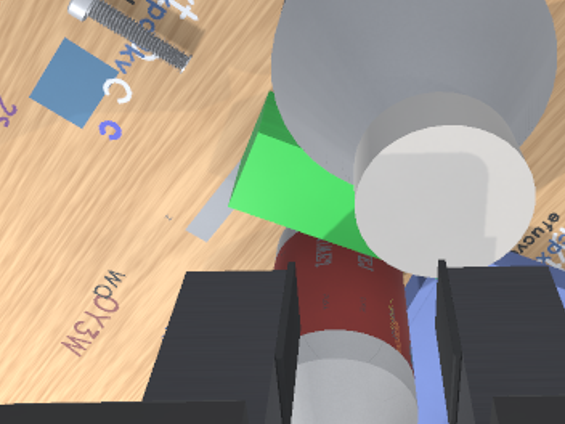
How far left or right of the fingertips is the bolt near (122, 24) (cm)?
10.1 cm to the left.
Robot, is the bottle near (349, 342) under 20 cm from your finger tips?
Yep.
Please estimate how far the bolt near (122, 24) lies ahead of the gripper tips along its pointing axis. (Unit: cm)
About 20.0 cm.
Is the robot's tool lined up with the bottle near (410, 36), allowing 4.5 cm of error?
Yep.
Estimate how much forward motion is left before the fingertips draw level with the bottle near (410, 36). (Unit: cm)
About 5.2 cm.
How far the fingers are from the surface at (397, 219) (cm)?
About 2.1 cm.
